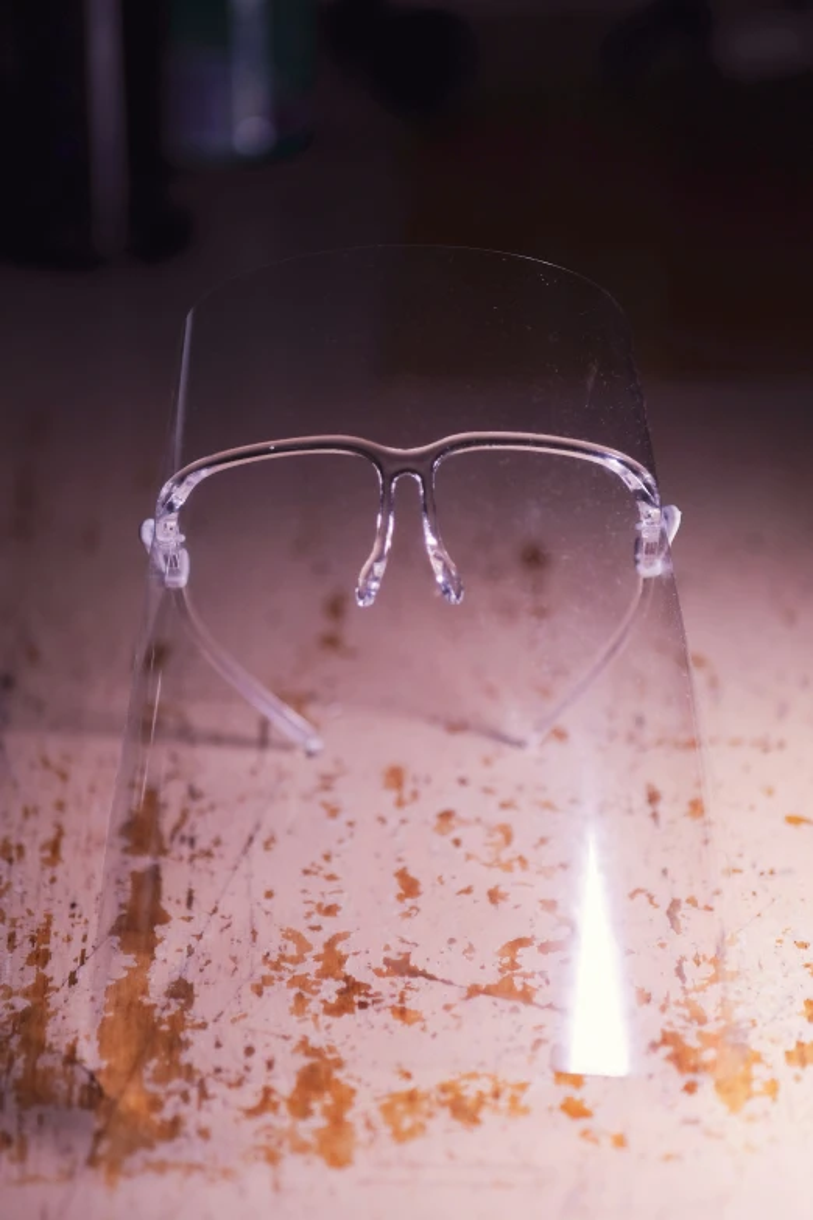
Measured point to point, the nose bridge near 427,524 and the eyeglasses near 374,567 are 0.9 inches apart.
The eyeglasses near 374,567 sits 21.2 inches from the camera.
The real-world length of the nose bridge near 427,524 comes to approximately 1.7 inches.
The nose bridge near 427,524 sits 21.6 inches from the camera.
